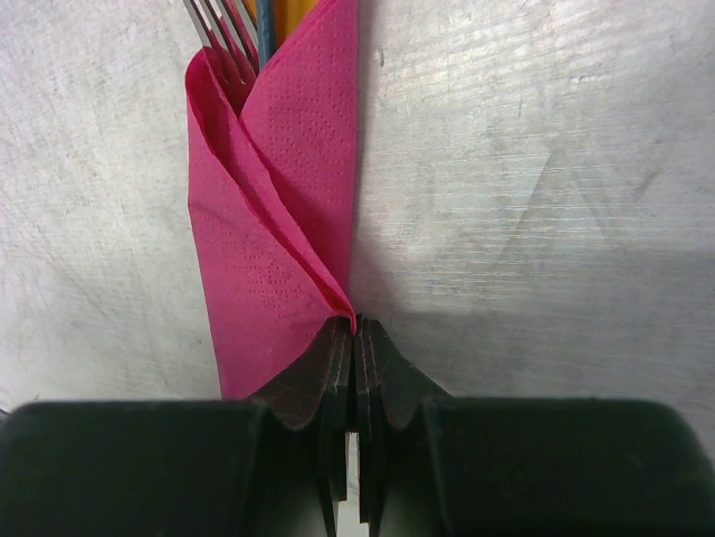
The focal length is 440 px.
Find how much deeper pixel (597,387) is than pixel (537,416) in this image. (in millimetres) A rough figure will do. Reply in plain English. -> Pixel (597,387) is more remote from the camera than pixel (537,416) by 85 mm.
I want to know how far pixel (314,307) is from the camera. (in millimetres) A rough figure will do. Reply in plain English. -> The distance from the camera to pixel (314,307) is 146 mm.
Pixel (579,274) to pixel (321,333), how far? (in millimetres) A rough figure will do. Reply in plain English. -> Measured in 3D, the distance from pixel (579,274) to pixel (321,333) is 69 mm.
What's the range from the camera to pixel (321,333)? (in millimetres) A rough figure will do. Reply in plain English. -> Relative to the camera, pixel (321,333) sits at a depth of 123 mm.
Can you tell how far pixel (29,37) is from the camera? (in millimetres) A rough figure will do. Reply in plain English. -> The camera's distance to pixel (29,37) comes out to 210 mm.
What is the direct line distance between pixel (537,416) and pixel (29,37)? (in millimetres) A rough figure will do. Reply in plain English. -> The segment joining pixel (537,416) and pixel (29,37) has a length of 275 mm.
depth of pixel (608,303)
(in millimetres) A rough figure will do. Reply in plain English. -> From the viewpoint of this photo, pixel (608,303) is 109 mm away.
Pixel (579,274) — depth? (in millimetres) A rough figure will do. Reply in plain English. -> In this image, the depth of pixel (579,274) is roughly 110 mm.
